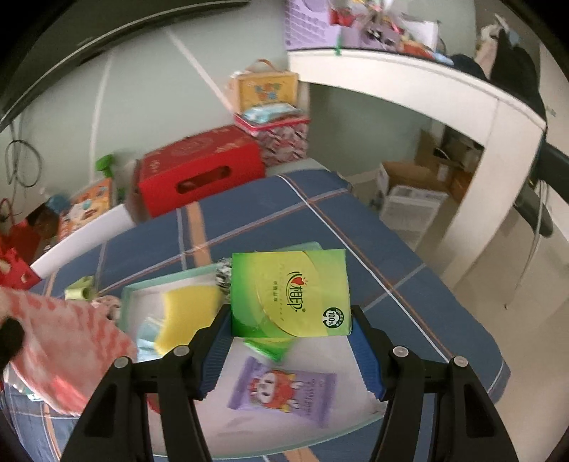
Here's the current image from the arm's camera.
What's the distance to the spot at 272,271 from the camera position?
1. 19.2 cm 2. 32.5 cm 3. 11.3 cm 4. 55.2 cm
3.
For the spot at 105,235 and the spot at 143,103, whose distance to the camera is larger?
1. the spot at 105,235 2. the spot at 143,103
2.
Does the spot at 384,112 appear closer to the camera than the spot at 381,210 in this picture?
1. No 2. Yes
1.
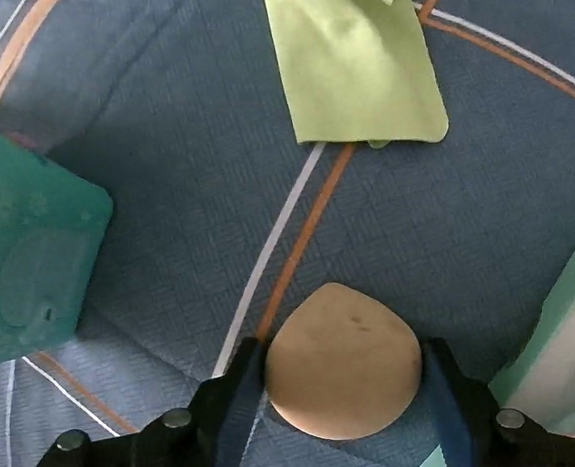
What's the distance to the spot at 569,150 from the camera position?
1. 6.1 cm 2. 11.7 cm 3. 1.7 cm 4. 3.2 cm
2.
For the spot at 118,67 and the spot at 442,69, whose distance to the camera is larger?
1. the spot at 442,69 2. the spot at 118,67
2.
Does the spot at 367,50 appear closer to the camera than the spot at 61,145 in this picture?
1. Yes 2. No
1.
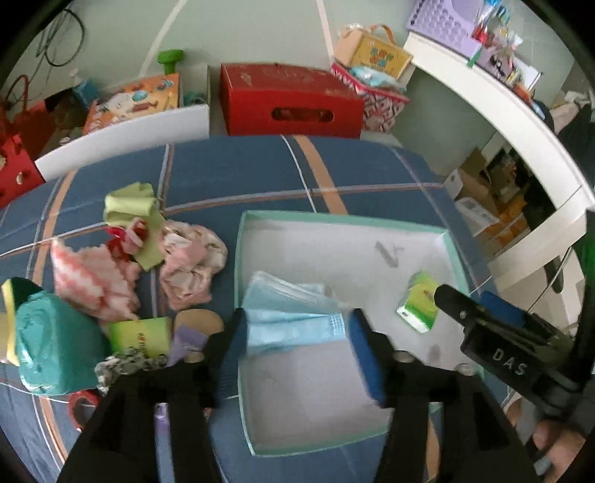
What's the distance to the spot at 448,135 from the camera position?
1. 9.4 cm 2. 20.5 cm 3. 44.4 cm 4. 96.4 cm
4.
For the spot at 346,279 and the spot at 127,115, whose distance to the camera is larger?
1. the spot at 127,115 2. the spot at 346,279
1.
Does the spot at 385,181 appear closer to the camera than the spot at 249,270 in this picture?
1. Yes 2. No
2.
